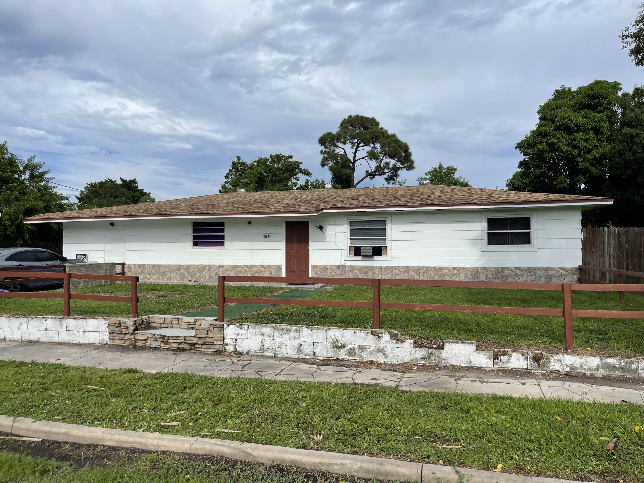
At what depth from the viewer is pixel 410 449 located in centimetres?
308

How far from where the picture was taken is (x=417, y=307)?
223 inches

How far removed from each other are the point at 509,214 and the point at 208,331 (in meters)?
11.0

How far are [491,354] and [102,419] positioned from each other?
14.7 feet

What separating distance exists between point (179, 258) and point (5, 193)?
34.6ft

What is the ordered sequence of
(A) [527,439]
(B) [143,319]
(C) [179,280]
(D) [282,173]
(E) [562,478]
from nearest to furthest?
(E) [562,478], (A) [527,439], (B) [143,319], (C) [179,280], (D) [282,173]

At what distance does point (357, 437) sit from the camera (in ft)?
10.8

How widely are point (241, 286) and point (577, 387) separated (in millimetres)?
10610

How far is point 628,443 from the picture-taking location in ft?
10.2

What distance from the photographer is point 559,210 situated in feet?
41.9

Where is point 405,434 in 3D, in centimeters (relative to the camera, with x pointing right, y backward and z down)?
(69, -332, 161)

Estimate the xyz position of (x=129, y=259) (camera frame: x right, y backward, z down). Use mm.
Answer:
(-7872, -16312, 752)

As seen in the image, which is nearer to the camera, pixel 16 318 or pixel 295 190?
pixel 16 318

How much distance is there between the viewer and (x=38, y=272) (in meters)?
9.52

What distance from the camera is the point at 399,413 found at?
372 cm

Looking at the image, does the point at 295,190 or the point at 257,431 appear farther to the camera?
the point at 295,190

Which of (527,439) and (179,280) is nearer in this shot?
(527,439)

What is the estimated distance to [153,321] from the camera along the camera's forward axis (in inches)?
271

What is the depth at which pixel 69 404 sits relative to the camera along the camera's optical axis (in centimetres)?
408

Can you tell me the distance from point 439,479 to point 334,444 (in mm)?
829

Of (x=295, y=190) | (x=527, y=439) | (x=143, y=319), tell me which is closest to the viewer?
(x=527, y=439)

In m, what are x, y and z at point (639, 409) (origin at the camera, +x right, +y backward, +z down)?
(2.97, -3.73, 1.57)

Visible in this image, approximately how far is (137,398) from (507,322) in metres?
5.79
